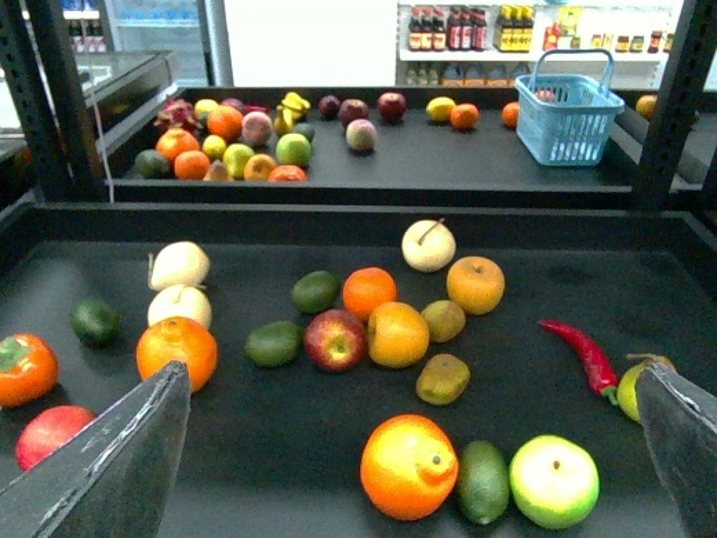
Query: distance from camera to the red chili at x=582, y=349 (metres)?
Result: I'd estimate 0.728 m.
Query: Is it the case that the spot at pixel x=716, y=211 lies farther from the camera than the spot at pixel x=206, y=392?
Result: yes
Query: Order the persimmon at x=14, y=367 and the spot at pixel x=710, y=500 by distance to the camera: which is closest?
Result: The spot at pixel x=710, y=500 is closest.
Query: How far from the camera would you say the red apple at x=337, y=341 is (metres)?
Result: 0.688 m or so.
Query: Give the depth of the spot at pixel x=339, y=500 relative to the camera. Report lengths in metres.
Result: I'd estimate 0.566 m.
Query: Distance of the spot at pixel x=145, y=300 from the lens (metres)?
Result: 0.869 m.
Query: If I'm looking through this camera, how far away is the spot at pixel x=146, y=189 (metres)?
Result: About 1.088 m from the camera.
